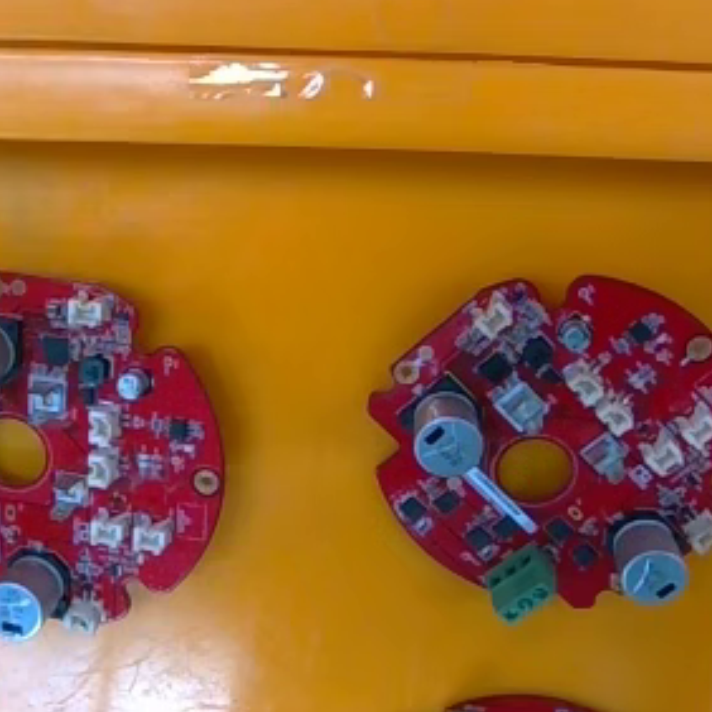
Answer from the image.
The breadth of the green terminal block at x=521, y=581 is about 19 mm.
